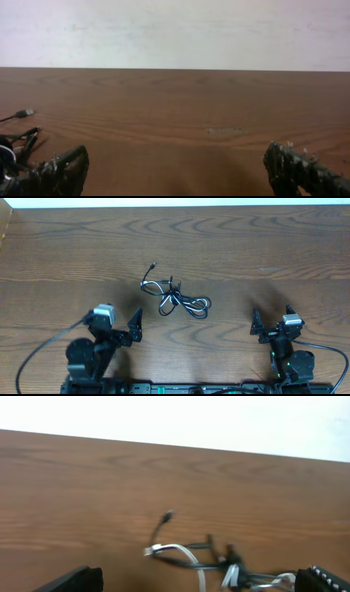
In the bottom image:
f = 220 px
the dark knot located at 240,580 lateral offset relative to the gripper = right: 5.7 centimetres
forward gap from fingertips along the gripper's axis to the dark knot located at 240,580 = 15.6 centimetres
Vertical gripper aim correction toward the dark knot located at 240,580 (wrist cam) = down
